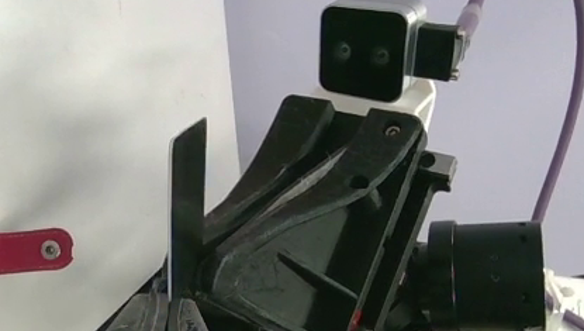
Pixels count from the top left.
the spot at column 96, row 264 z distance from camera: 15.3 in
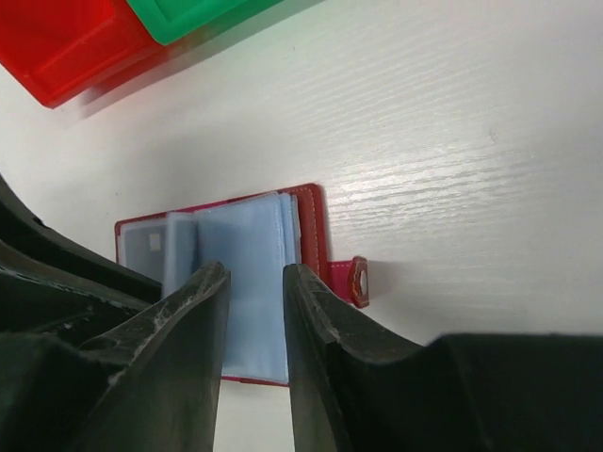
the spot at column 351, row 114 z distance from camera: 8.1 in
